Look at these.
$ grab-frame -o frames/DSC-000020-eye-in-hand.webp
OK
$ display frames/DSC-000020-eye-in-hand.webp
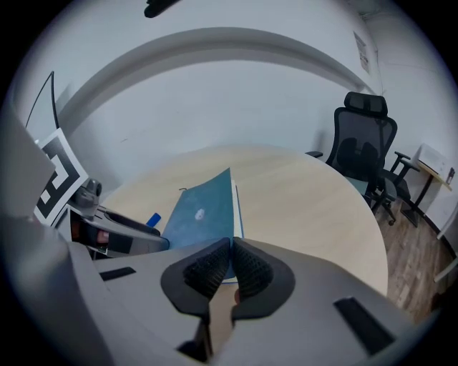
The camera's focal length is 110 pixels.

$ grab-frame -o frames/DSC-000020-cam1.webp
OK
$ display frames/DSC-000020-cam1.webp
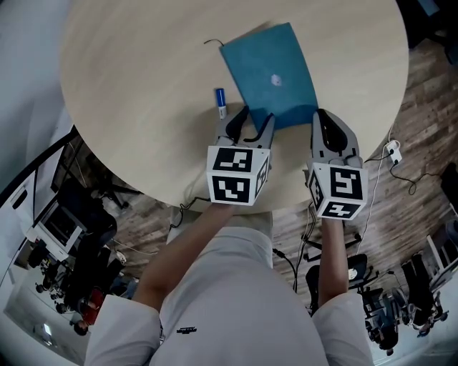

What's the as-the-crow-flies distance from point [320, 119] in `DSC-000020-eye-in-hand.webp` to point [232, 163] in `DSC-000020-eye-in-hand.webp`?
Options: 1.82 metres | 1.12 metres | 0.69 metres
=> 1.12 metres
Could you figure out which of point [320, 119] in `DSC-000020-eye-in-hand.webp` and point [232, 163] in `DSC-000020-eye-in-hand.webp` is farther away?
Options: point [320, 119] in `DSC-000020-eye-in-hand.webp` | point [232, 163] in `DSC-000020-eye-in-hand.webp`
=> point [320, 119] in `DSC-000020-eye-in-hand.webp`
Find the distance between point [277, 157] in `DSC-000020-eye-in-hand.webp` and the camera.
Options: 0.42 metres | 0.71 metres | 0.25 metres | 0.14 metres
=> 0.42 metres
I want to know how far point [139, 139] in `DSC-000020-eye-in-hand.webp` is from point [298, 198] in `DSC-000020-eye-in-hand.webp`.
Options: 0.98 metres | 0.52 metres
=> 0.98 metres
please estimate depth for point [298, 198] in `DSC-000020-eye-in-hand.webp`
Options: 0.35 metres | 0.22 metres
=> 0.22 metres
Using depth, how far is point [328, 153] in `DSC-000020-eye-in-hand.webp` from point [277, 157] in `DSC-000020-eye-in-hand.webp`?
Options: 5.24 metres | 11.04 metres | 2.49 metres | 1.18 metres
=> 1.18 metres
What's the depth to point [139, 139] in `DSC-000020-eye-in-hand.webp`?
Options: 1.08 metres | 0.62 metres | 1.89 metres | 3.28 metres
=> 0.62 metres
